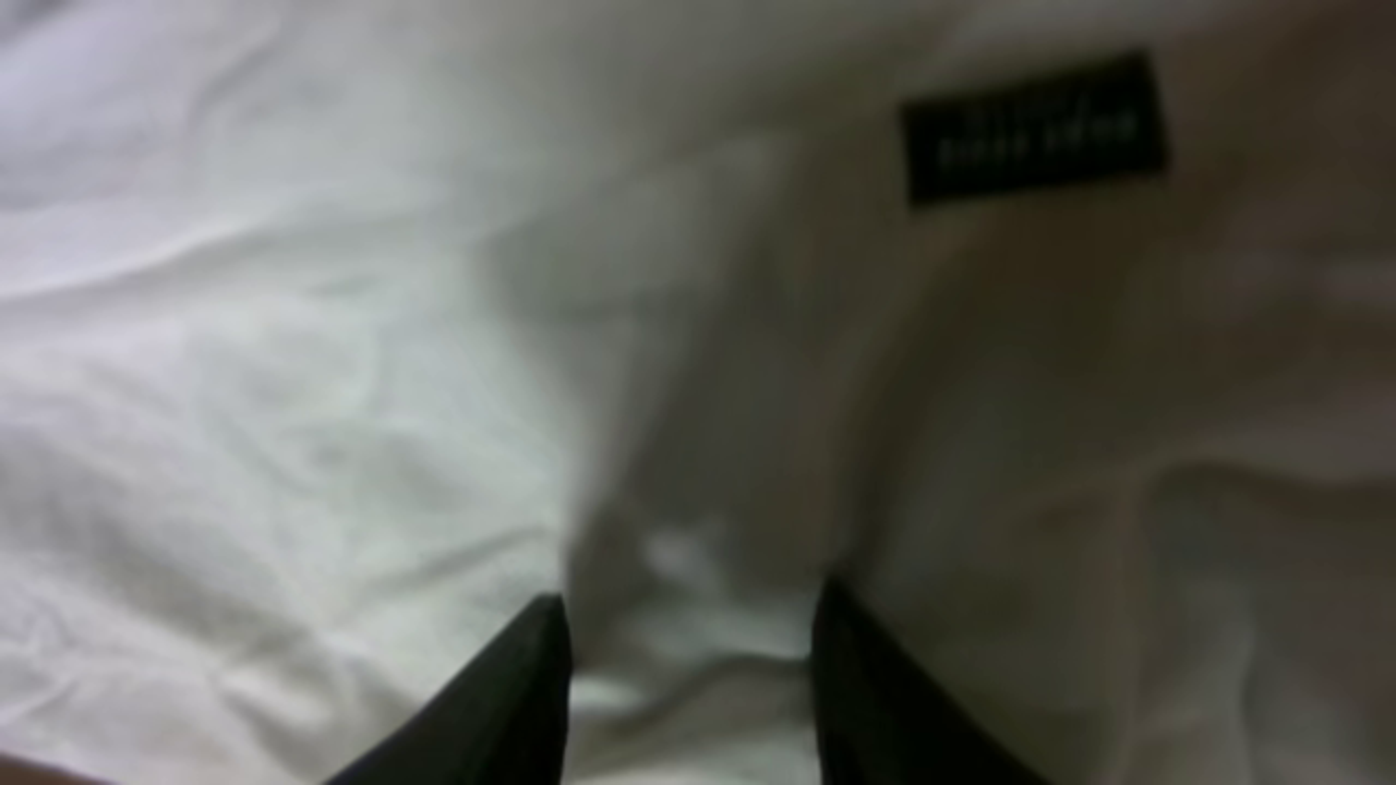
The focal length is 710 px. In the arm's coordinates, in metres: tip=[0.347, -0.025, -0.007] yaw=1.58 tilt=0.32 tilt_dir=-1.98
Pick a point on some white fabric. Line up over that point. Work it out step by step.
White fabric: pixel (487, 297)
Where the gripper would land: (701, 626)
Gap right in the image ≈ -0.032 m
Gap up in the image ≈ 0.044 m
Image right, in the arm's axes = (cos(yaw), sin(yaw)) = (cos(1.58), sin(1.58)) = (-0.009, 1.000)
Image up, in the arm's axes = (-sin(yaw), cos(yaw)) = (-1.000, -0.009)
Move = gap right * image right + gap up * image up = -0.032 * (-0.009, 1.000) + 0.044 * (-1.000, -0.009) = (-0.044, -0.032) m
Target = tip + move = (0.347, -0.025) + (-0.044, -0.032) = (0.303, -0.057) m
Distance to move = sqrt((-0.044)^2 + (-0.032)^2) = 0.054 m
Already lined up (within 0.02 m)? 0.054 >= 0.02, so no
